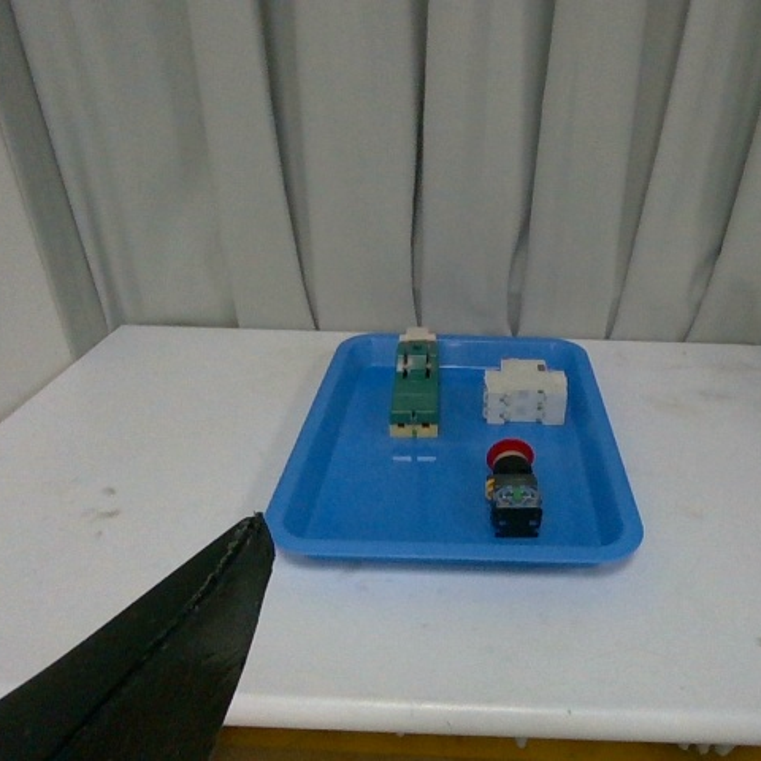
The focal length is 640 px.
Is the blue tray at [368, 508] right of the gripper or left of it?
Left.

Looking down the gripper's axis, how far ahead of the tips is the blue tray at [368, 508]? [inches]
12.0 in.

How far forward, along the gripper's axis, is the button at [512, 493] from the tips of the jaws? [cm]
28.3 cm.

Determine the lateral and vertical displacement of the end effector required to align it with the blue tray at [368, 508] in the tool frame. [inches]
Left: 3.2 in; down: 10.1 in.

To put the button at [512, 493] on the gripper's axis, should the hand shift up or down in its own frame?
Down.

